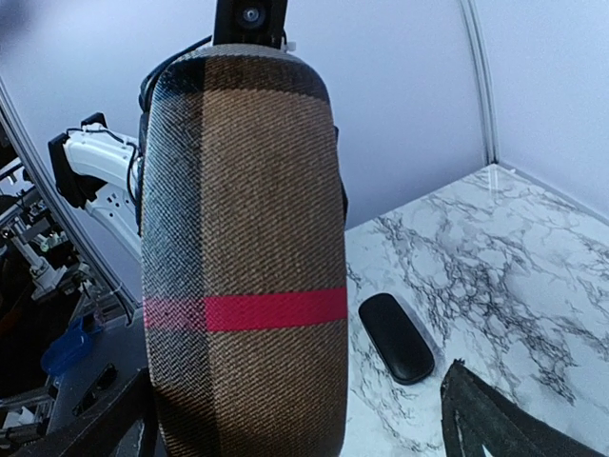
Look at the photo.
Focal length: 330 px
distance camera to the black case at pixel (397, 338) ... 41.1 centimeters
sensor-to-spot at pixel (532, 407) distance ... 28.0 centimeters
larger camera distance the spot at pixel (213, 256) or the spot at pixel (31, 257) ... The spot at pixel (31, 257)
estimated depth of the spot at pixel (561, 383) ... 28.1 centimeters
range to the spot at pixel (166, 250) ... 7.9 centimeters
